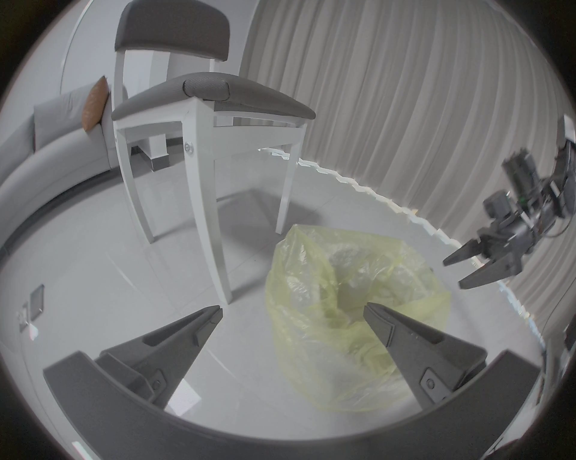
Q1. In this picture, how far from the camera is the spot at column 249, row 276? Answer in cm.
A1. About 45.3 cm.

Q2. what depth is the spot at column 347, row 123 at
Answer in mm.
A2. About 1163 mm.

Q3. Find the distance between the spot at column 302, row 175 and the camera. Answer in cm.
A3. About 124.2 cm.

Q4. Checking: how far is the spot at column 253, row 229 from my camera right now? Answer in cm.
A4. About 61.3 cm.

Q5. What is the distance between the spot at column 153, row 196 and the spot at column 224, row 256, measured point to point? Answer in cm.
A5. About 58.5 cm.

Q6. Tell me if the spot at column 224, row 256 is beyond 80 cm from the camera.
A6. Nope.

